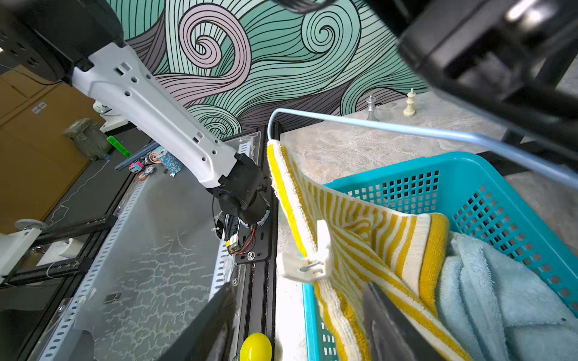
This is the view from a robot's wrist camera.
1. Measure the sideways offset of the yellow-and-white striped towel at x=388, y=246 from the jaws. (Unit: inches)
5 right
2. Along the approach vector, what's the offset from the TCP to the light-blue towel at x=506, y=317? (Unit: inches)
2
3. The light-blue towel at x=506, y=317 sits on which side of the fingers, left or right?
right
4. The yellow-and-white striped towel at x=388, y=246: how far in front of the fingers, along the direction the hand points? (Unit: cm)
14
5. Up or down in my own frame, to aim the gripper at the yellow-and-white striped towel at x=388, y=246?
down
